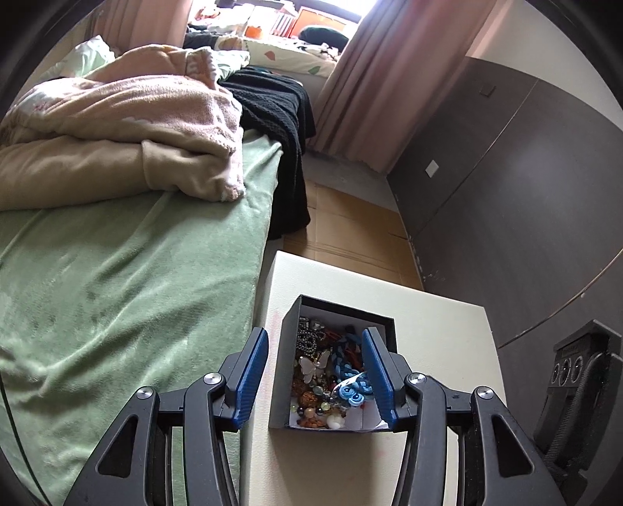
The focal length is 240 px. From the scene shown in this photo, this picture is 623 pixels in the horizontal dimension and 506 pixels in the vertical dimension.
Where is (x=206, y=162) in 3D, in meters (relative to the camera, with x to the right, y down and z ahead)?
(-0.150, -0.153, 0.290)

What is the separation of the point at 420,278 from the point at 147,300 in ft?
3.73

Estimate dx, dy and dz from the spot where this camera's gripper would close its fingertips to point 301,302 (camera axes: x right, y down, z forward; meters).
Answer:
(-0.010, -0.006, 0.083)

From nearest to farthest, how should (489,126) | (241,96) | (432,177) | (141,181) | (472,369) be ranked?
(141,181)
(472,369)
(241,96)
(489,126)
(432,177)

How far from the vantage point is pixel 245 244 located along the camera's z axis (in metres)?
0.30

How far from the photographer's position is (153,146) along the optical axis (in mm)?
232

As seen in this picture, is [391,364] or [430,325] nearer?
[391,364]

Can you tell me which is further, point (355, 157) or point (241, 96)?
point (355, 157)

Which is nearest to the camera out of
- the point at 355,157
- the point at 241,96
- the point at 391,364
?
the point at 391,364

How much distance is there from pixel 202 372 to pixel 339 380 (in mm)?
126

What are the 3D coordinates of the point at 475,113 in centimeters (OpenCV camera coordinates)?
(82.4, -80.1, 81.1)

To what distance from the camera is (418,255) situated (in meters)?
1.15

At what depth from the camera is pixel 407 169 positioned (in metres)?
1.39

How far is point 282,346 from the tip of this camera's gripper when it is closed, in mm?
93

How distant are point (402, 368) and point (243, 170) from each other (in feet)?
1.31

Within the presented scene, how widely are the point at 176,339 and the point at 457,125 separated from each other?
1.45 m

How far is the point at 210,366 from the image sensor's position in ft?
0.64

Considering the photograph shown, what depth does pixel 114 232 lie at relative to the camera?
0.22m

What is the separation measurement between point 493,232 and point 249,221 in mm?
877

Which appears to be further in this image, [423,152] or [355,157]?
[355,157]

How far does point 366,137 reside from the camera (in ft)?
4.41

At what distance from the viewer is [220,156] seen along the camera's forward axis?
0.31m

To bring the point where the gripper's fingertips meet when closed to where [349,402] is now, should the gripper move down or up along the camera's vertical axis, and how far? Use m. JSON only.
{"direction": "down", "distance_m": 0.079}

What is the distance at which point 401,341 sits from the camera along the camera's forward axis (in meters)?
0.29

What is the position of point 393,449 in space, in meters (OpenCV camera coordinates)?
(0.089, 0.197, 0.199)

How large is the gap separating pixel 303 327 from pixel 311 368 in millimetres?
42

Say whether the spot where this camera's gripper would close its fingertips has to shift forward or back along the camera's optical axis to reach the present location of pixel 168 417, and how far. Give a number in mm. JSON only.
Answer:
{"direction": "back", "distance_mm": 74}
